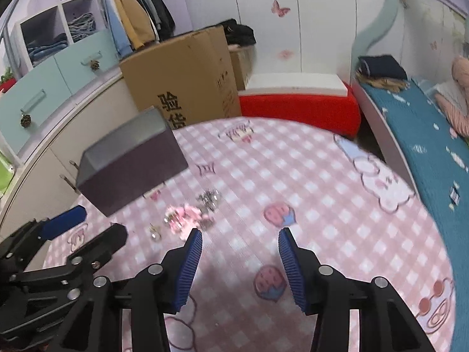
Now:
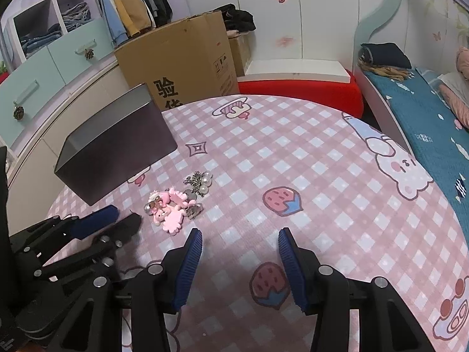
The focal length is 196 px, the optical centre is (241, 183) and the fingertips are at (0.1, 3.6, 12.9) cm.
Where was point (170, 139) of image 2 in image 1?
[182, 160]
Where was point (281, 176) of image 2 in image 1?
[279, 194]
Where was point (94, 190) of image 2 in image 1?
[111, 203]
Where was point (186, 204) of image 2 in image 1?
[199, 218]
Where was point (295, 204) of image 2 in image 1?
[290, 217]
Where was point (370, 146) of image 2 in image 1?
[356, 166]
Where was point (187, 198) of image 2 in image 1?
[200, 213]
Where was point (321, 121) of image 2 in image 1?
[314, 144]
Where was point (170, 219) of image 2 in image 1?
[187, 231]
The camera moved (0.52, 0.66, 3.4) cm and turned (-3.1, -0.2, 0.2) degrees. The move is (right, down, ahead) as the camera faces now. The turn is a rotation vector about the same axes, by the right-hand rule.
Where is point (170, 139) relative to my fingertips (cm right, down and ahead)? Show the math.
In image 1: (182, 160)
Lens distortion: too large to triangulate
Estimated depth ≈ 20.5 cm
Right of the camera ≈ -7.9 cm
Down from the camera ≈ -4.9 cm
From the fingertips = (right, down, depth) − fingertips = (-7.9, -4.9, 20.5) − (0.1, 3.6, 12.9) = (-8.0, -8.5, 7.6) cm
Would closing now pinch that exact spot? no
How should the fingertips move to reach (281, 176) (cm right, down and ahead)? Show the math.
In image 1: (279, 194)
Lens distortion: small
With the camera's turn undone = (279, 194) rotated by (3.1, 0.2, -0.2) degrees = (280, 183)
Shift in y = 183 − 176 = 7 px, too small to triangulate
Estimated depth ≈ 16.7 cm
Right of the camera = (x − centre x) × depth ÷ focal length = (281 − 241) × 16.7 ÷ 196 = 3.4 cm
Down from the camera = (y − centre y) × depth ÷ focal length = (176 − 183) × 16.7 ÷ 196 = -0.6 cm
From the fingertips = (right, down, depth) − fingertips = (3.4, -0.6, 16.7) − (0.1, 3.6, 12.9) = (3.3, -4.2, 3.8) cm
Would closing now pinch that exact spot? no
